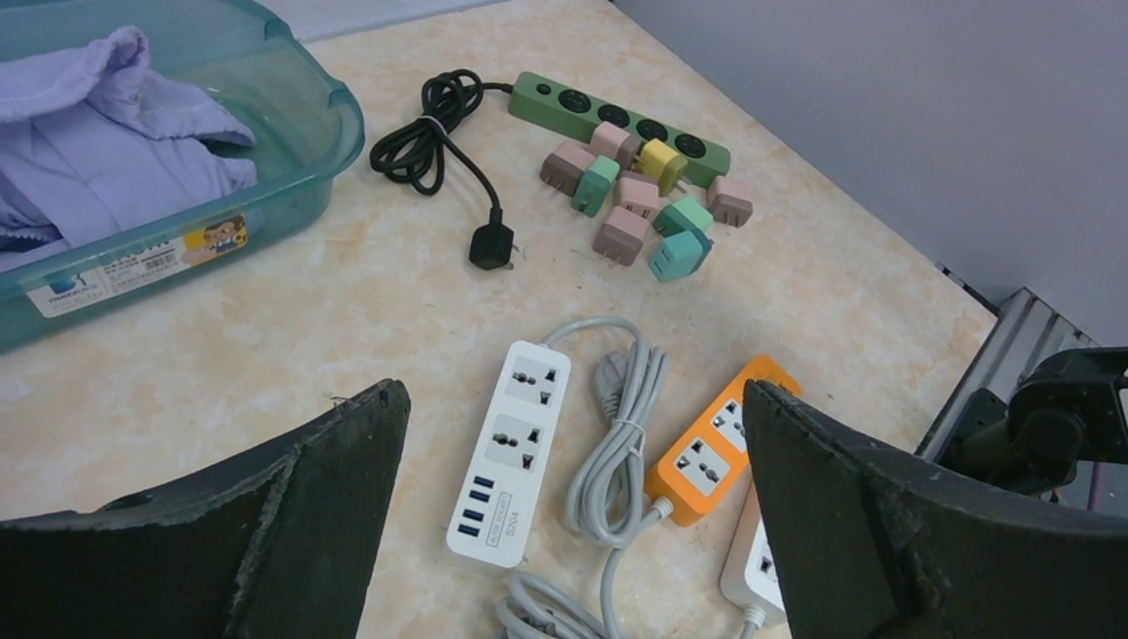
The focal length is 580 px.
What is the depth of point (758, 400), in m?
0.14
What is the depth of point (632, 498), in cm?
38.5
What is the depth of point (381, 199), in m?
0.51
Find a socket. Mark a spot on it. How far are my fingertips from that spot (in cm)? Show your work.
Where the fingertips would meet: pixel (573, 394), depth ≈ 14.9 cm
Socket: pixel (495, 506), depth ≈ 35.9 cm
Forward = object depth - fingertip depth = 35.9 - 14.9 = 21.0 cm
Right of the fingertips ≈ -4.9 cm
Down from the fingertips ≈ 9.8 cm
Distance = √(forward² + right² + down²) = √(21.0² + (-4.9)² + 9.8²) = 23.7 cm
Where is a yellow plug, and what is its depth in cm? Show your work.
Location: (664, 163)
Opposite edges: (642, 146), (678, 182)
Apparent size = √((678 - 642)² + (182 - 146)²) = 51 px
True size ≈ 5.2 cm
Distance from the camera = focal length × true size / apparent size = 580 × 5.2 / 51 = 59.1 cm
